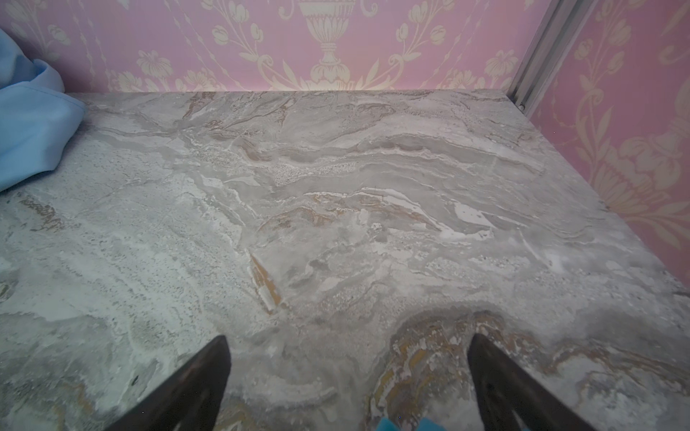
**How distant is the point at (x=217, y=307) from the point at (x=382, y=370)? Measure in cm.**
11.8

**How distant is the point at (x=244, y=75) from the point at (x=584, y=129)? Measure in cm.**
50.3

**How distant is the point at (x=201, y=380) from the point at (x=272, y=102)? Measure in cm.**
34.9

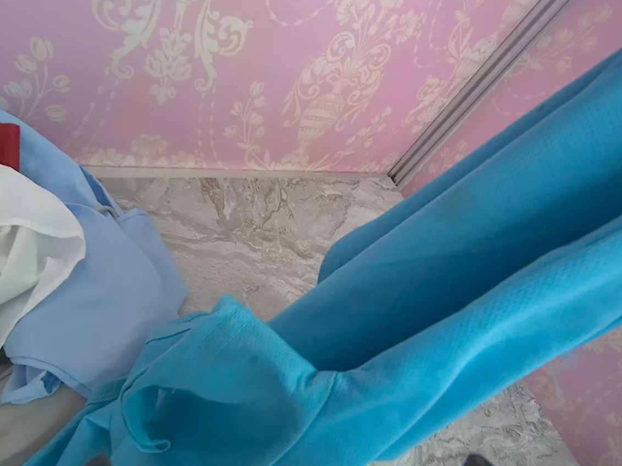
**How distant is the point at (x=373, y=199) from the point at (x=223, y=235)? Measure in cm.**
37.6

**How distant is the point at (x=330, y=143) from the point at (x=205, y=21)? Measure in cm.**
34.1

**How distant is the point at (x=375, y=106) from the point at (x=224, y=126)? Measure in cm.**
29.3

